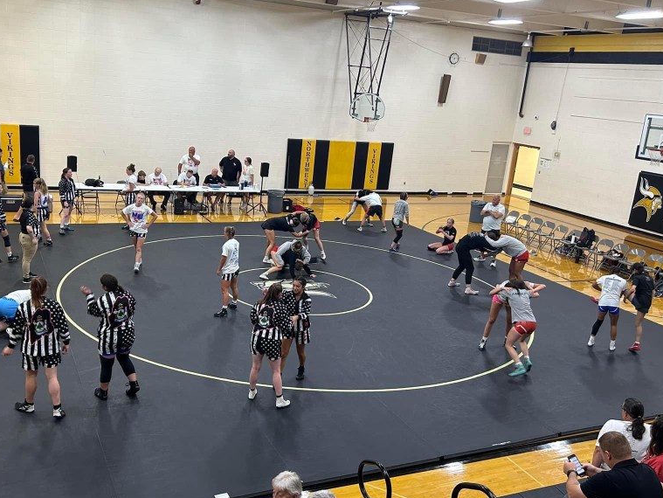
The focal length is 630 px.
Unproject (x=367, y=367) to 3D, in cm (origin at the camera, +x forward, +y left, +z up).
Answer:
(1003, -57, -189)

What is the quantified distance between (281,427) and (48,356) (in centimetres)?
295

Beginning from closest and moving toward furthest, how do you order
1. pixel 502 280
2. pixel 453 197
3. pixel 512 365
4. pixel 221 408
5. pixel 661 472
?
pixel 661 472 < pixel 221 408 < pixel 512 365 < pixel 502 280 < pixel 453 197

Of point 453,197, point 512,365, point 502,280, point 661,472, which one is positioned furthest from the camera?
point 453,197

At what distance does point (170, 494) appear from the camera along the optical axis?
253 inches

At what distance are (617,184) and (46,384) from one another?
2126 centimetres

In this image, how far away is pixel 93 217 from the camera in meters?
17.8

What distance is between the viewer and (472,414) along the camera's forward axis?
8.96 metres

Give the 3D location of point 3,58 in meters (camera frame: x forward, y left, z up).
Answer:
(18.91, 10.02, 5.82)

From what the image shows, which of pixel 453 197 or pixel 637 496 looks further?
pixel 453 197

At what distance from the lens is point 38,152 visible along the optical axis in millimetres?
19972

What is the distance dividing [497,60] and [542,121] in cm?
322

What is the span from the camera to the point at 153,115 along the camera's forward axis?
21.3 meters

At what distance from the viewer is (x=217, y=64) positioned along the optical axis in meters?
21.9

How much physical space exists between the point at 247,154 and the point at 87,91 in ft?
19.4

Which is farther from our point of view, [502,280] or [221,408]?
[502,280]

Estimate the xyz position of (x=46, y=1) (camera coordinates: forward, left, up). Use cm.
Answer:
(1909, 872, 758)

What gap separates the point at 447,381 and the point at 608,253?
33.9 feet

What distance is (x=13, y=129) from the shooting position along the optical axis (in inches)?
766

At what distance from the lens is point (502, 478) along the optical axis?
754 cm

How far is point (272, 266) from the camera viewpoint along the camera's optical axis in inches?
573

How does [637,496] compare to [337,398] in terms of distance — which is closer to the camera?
[637,496]

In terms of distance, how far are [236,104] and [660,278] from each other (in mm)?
14575
